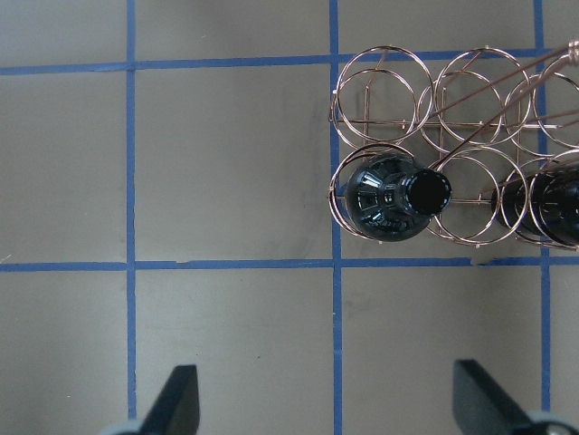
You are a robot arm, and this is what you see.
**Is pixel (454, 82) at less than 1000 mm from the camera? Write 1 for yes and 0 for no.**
1

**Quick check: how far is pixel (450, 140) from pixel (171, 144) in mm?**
328

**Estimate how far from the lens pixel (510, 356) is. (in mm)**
481

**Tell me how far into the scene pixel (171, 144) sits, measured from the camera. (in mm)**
499

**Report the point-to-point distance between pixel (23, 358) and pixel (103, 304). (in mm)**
122

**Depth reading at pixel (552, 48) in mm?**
482

